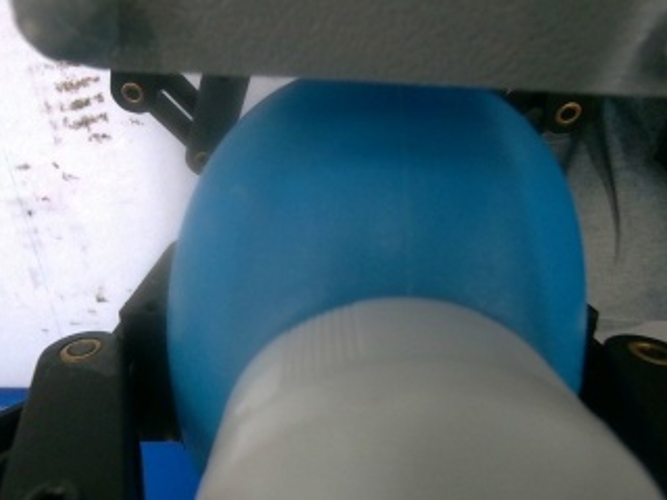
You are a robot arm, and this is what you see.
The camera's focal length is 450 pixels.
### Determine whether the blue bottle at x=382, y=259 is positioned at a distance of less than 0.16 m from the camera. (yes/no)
Yes

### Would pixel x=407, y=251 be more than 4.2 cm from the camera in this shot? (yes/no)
Yes

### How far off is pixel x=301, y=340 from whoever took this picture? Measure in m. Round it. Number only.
0.07

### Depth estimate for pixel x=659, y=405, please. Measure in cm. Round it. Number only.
8

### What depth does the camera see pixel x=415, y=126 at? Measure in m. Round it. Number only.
0.08

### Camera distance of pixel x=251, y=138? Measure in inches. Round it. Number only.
3

